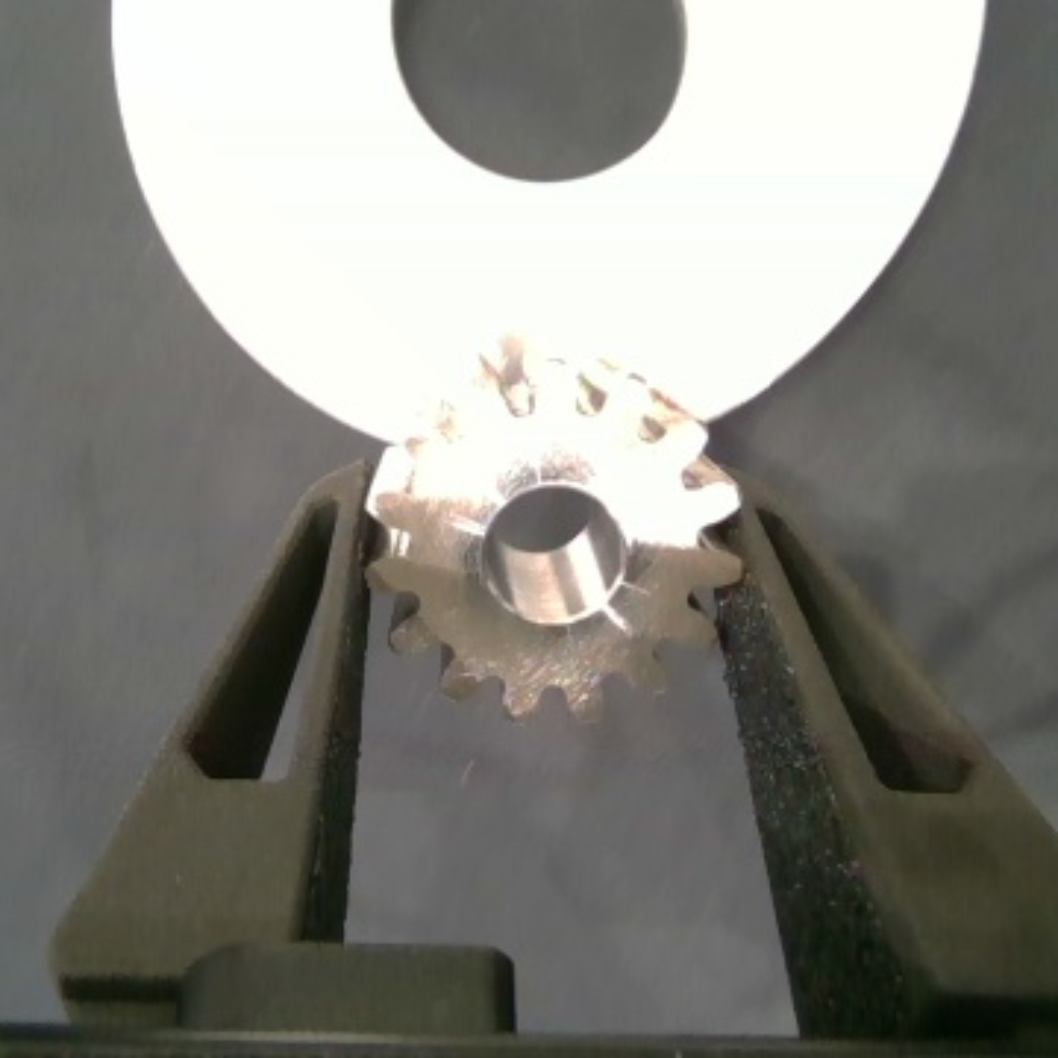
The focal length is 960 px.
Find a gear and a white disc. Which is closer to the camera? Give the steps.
Gear: at (571, 589), depth: about 11.2 cm
White disc: at (371, 254), depth: about 16.6 cm
Depths: 11.2 < 16.6
Answer: gear
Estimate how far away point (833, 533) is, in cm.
18.1
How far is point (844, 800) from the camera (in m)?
0.076
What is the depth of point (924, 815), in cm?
7.4
